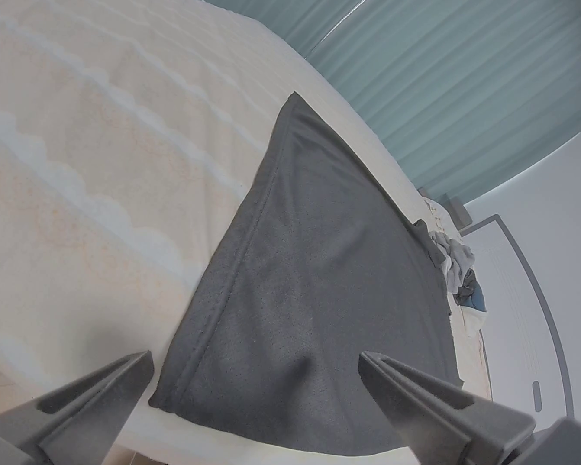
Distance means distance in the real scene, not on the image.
Measured point to point, pixel column 414, row 137 and pixel column 423, row 84 are 15.1 inches apart.
In camera coordinates, pixel column 391, row 276 has a depth of 11.2 inches.
Straight-line distance, pixel column 391, row 276 to pixel column 314, row 95: 19.8 inches.
The segment joining pixel column 462, row 276 and pixel column 318, row 54 has a length of 58.3 inches.
For pixel column 462, row 276 versus pixel column 318, row 54, closer to the camera is pixel column 462, row 276.
